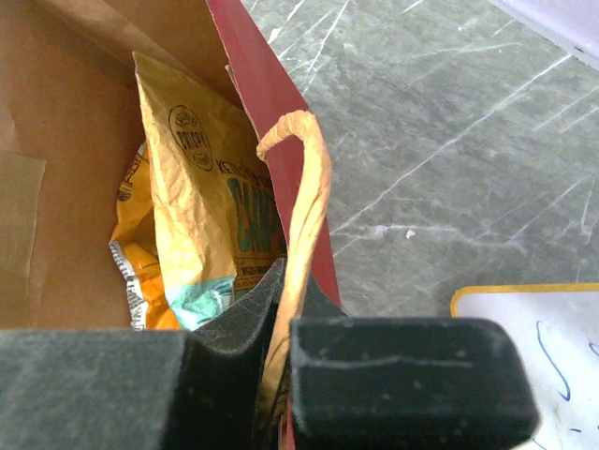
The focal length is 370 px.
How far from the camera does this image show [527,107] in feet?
1.261

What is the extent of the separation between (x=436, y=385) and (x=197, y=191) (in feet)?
0.654

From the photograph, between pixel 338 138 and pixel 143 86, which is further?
pixel 338 138

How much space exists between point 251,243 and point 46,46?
0.538ft

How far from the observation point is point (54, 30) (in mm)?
203

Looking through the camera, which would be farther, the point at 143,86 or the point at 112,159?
the point at 112,159

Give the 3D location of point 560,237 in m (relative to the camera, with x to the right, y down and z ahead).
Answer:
(0.259, 0.016, 0.372)

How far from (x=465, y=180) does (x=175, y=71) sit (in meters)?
0.298

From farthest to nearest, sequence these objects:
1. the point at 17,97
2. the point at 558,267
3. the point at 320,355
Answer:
1. the point at 558,267
2. the point at 17,97
3. the point at 320,355

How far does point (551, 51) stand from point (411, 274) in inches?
10.98

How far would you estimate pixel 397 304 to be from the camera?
38.7cm

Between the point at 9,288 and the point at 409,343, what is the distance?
250 millimetres

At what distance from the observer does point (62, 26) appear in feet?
0.673

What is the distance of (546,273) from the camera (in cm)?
37.1

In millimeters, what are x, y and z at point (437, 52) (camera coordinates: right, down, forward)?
(143, -186, 400)

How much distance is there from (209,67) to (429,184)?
252mm

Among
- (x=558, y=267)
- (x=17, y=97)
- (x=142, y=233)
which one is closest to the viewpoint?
(x=17, y=97)

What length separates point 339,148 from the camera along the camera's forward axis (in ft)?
1.332

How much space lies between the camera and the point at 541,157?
379mm

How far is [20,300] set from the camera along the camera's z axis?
21.4cm

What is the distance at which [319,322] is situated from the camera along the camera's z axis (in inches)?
1.46

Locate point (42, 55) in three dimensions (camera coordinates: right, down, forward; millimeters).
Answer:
(-147, -93, 203)

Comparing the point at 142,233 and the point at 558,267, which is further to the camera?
the point at 558,267
